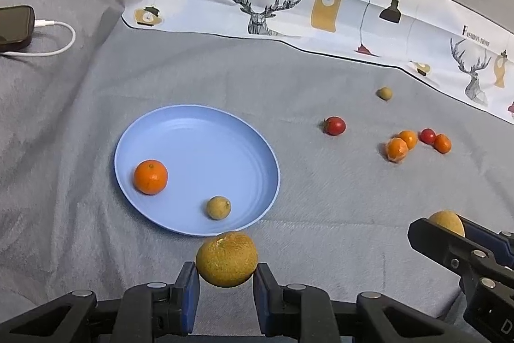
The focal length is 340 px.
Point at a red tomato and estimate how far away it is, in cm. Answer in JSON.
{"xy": [335, 125], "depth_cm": 50.9}
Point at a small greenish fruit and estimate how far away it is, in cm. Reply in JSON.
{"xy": [384, 93], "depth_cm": 60.8}
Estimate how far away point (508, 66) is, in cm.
73.9
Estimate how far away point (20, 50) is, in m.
0.269
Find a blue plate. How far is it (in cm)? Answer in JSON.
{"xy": [191, 137], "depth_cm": 44.2}
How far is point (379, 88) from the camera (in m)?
0.628
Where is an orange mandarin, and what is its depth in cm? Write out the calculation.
Pixel: (150, 177)
Endpoints: (150, 159), (150, 195)
Apparent size = 195 - 159 = 36 px
Physical size: about 3.9 cm
Distance from the camera = focal length * physical size / apparent size = 340 * 3.9 / 36 = 36.8 cm
